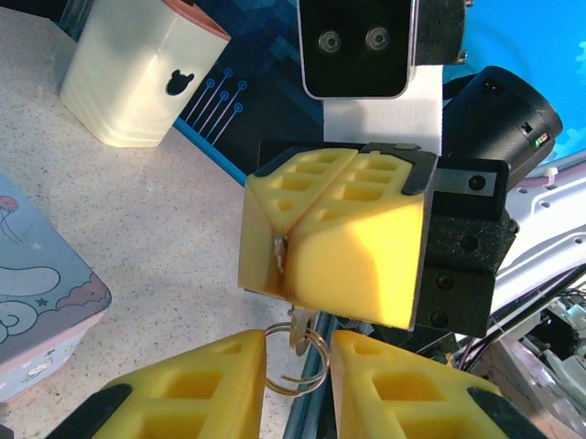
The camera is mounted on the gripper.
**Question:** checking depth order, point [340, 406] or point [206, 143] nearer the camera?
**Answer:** point [340, 406]

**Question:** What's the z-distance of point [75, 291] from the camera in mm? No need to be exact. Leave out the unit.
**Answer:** 216

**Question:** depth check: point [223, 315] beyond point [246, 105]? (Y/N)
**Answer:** N

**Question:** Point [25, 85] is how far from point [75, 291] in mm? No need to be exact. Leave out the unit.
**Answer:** 393

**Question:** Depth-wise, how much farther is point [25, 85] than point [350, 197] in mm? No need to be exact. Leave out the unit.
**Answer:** 366

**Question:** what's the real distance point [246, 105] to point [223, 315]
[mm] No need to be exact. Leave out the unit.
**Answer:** 450

